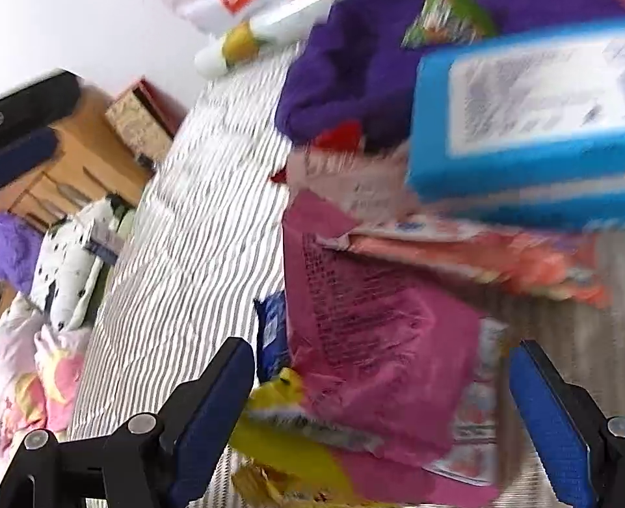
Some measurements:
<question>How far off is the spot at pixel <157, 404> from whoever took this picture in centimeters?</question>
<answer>25.6 cm.</answer>
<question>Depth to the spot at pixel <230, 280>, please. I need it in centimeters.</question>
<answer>27.5 cm.</answer>
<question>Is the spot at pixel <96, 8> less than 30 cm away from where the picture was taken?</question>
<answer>No.</answer>
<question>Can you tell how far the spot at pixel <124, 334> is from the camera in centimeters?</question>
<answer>32.2 cm.</answer>
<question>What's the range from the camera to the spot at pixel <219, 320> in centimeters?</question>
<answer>26.0 cm.</answer>
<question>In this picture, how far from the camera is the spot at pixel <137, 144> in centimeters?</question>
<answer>84.7 cm.</answer>
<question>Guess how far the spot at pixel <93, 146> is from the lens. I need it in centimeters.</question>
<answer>79.9 cm.</answer>
